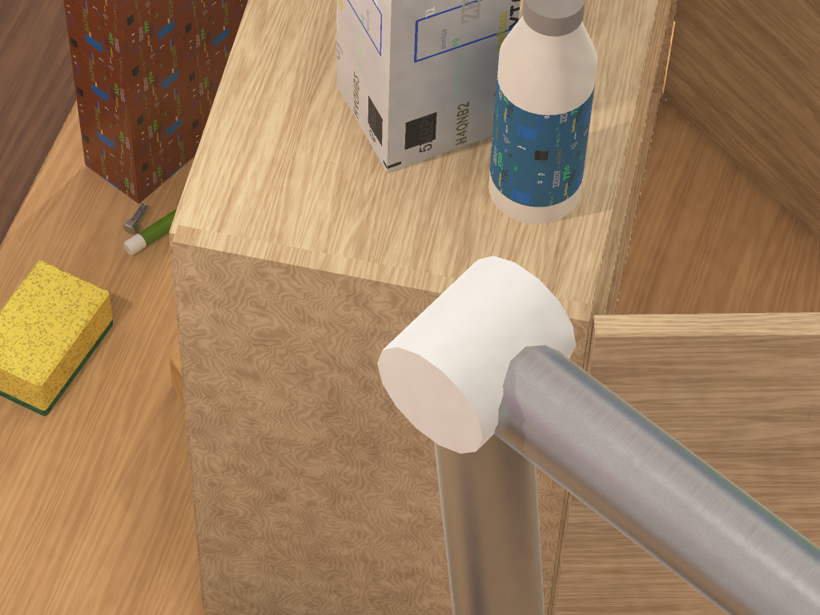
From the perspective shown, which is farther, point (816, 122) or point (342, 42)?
point (816, 122)

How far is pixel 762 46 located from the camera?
1787mm

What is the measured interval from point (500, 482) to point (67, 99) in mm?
1872

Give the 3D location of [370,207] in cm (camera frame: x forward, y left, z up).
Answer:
(134.9, 2.1, 5.3)

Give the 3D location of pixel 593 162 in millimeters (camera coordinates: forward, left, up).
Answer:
(1370, -99, 78)

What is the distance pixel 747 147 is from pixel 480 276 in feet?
2.52

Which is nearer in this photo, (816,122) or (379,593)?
(379,593)

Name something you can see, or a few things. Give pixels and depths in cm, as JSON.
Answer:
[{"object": "bolt", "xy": [134, 222], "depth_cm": 184.6}]

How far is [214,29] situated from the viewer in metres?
1.81

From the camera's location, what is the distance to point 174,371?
1754mm

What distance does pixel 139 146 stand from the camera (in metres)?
1.82

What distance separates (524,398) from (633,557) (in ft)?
1.32

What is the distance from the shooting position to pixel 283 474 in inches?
59.12

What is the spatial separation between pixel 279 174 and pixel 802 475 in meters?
0.34

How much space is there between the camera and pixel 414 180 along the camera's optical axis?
1360 millimetres

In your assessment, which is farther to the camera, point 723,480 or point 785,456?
point 785,456

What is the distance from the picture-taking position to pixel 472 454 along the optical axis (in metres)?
1.17

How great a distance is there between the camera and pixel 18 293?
1770mm
